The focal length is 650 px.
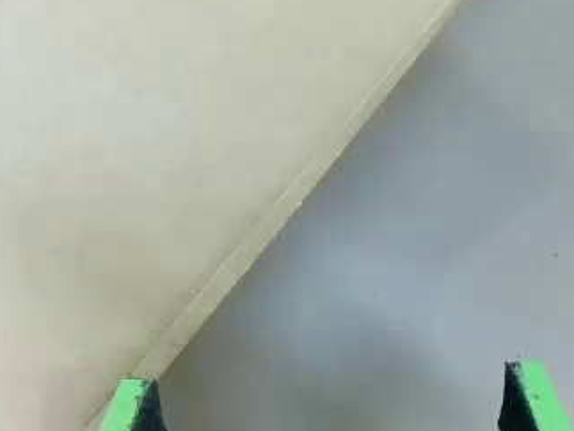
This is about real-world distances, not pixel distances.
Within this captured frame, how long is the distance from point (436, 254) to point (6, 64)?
0.170 m

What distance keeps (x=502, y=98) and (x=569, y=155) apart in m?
0.037

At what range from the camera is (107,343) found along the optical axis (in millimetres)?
159

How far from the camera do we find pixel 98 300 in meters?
0.158

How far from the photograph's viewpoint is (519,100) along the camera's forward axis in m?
0.257

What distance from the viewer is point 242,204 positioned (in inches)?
6.58

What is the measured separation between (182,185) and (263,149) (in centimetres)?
2.3

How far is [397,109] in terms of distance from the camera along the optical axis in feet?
0.845

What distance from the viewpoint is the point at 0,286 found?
15.1cm

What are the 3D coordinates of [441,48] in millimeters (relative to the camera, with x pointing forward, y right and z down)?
(261, 65, -70)

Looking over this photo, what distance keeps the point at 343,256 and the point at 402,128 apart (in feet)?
0.187

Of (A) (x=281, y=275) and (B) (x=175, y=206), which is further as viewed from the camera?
(A) (x=281, y=275)

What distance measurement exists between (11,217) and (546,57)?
0.222 metres

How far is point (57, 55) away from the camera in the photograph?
15.1cm

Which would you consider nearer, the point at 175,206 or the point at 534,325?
the point at 175,206

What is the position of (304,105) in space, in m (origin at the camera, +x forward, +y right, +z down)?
(0.170, 0.005, -0.029)

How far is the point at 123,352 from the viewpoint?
0.161m

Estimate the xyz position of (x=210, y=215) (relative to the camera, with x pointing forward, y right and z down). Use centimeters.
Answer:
(16.5, -2.0, 0.0)

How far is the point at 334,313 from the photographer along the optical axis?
24.3 cm

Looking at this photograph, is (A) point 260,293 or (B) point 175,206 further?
(A) point 260,293

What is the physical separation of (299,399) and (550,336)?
0.335 feet
